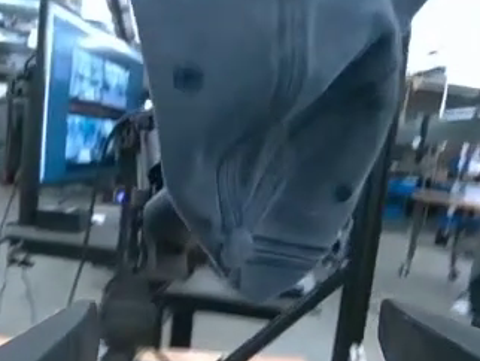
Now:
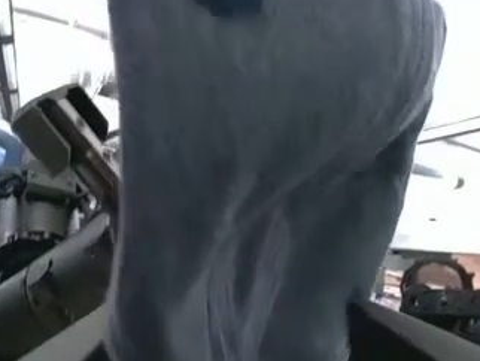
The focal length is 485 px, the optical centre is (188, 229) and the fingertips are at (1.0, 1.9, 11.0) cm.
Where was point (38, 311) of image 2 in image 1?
[179, 214]
